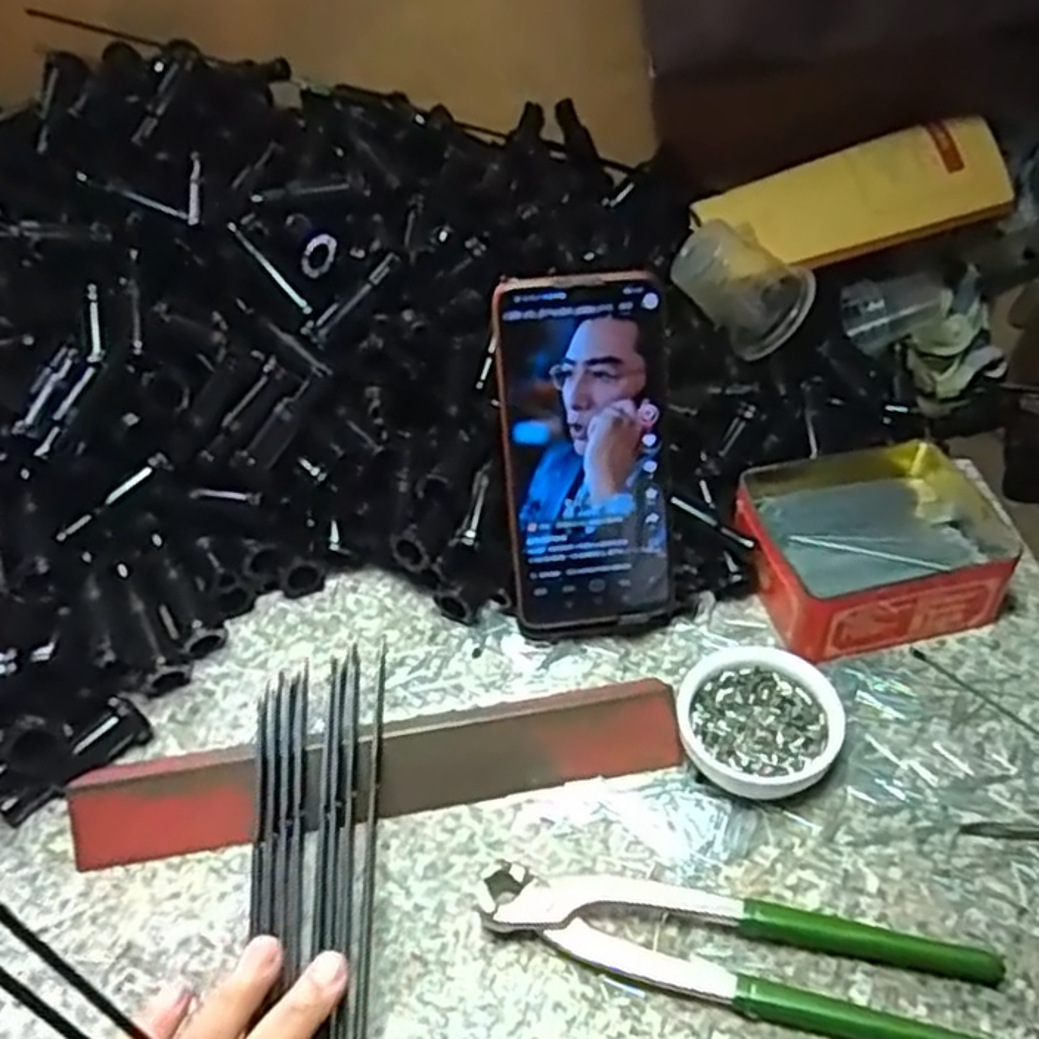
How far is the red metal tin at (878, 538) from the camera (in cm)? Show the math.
Edge pixels: (758, 594), (1021, 538)
Real span across the line of sight ≈ 14.3 cm
Span in pixels = sqrt((1021 - 758)^2 + (594 - 538)^2) = 269 px
Focal length ≈ 960 px
Depth = focal length * real span / span in pixels = 960 * 14.3 / 269 = 51.0 cm
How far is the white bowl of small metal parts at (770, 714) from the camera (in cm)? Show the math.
Edge pixels: (676, 721), (847, 721)
Real span across the line of sight ≈ 7.7 cm
Span in pixels = 847 - 676 = 171 px
Depth = focal length * real span / span in pixels = 960 * 7.7 / 171 = 43.2 cm
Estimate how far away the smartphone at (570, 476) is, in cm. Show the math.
Edge pixels: (575, 275), (594, 630)
Real span across the line of sight ≈ 16.7 cm
Span in pixels = sqrt((594 - 575)^2 + (630 - 275)^2) = 356 px
Depth = focal length * real span / span in pixels = 960 * 16.7 / 356 = 45.0 cm
